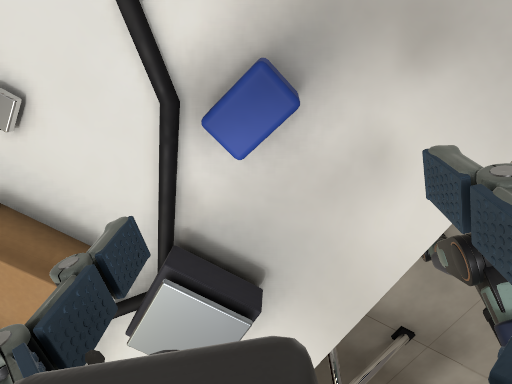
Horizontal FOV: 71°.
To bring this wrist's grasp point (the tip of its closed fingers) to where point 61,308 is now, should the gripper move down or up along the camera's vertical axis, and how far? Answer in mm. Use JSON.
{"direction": "down", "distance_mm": 32}

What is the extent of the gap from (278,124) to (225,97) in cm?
3.9

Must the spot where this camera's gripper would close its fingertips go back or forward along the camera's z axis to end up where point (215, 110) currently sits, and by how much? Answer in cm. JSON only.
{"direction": "forward", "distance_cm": 6.3}

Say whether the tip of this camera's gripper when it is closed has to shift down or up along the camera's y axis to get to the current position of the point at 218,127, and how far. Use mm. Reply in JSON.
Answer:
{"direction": "up", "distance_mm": 50}

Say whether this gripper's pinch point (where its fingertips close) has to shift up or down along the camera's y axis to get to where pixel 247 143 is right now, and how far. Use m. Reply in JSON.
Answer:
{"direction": "up", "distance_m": 0.040}

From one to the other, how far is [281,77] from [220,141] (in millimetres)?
59

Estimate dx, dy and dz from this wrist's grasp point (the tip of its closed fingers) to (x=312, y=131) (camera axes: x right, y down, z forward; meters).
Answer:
(0.035, -0.054, 0.105)

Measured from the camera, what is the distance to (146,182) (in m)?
0.304

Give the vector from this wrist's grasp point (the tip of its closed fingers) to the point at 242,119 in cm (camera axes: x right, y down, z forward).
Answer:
(-1.8, -5.5, 6.4)

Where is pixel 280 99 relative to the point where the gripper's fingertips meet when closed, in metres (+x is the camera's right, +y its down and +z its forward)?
(0.007, -0.066, 0.057)

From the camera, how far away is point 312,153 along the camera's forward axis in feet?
0.932

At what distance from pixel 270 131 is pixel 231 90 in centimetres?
3.7

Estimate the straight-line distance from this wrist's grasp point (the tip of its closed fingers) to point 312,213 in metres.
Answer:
0.140

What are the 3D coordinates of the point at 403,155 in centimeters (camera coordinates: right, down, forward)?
(11.6, -2.9, 28.0)

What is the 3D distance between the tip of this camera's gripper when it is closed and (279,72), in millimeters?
123

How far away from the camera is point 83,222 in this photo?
1.064 feet

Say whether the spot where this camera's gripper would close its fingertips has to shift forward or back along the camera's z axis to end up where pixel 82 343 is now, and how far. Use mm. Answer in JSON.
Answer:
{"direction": "back", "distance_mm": 45}

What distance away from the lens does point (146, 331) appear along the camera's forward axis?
295mm

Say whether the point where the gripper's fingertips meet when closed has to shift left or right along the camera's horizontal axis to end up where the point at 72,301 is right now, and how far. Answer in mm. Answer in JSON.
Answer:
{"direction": "left", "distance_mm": 74}

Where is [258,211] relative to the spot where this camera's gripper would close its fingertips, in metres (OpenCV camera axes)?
(-0.007, 0.010, 0.136)
